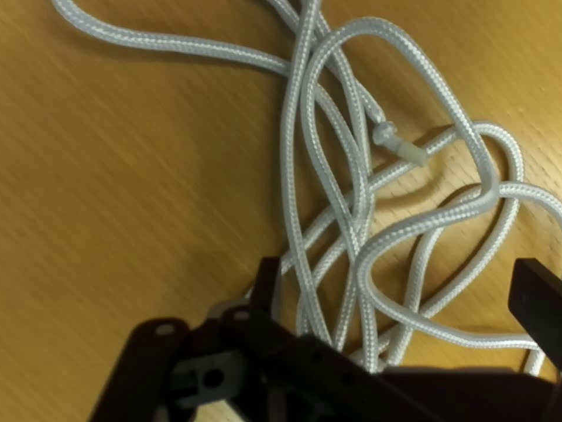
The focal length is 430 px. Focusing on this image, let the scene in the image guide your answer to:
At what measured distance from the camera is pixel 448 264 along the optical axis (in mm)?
193

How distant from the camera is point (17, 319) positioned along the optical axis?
0.627ft

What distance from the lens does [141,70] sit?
7.23 inches

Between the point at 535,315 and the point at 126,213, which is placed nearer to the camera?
the point at 535,315

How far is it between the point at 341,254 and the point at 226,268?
51 millimetres

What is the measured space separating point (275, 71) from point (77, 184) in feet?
0.312

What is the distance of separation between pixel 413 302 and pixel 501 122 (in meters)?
0.091

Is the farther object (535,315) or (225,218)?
(225,218)

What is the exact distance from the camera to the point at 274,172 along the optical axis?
188mm

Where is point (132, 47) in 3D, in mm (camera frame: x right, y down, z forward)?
(-58, -64, 174)

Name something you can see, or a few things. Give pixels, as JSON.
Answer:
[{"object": "thin white woven rope", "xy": [364, 200]}]

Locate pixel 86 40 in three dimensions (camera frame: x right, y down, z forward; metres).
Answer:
(-0.079, -0.069, 0.183)

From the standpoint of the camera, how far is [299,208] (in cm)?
19.0

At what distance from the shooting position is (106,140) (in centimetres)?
18.6

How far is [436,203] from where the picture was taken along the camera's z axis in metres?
0.190

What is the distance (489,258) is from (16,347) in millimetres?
209

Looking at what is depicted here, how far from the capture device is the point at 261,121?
186 millimetres

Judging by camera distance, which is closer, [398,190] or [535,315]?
[535,315]
